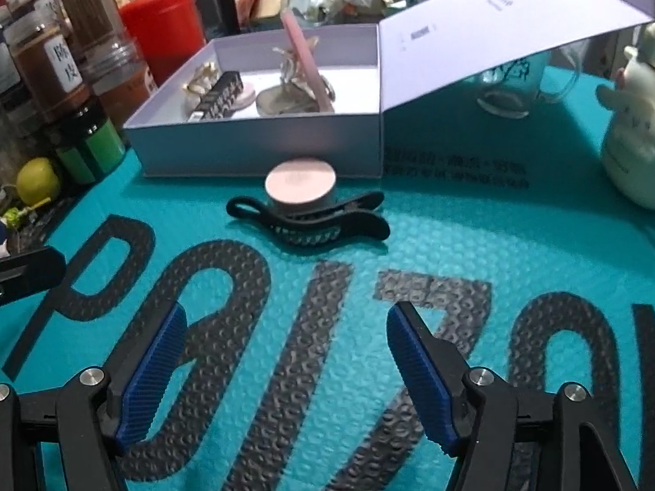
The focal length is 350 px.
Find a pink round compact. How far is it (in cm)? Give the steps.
Pixel: (298, 186)
Edge pixels: (267, 192), (335, 177)
Span in pixels = √((335 − 267)² + (192 − 177)²) = 70 px
True span ≈ 4.8 cm
Distance = focal length × true span ÷ span in pixels = 350 × 4.8 ÷ 70 = 24.0 cm
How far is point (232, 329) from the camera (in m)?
0.193
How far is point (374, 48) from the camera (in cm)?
38.9
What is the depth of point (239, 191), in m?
0.281
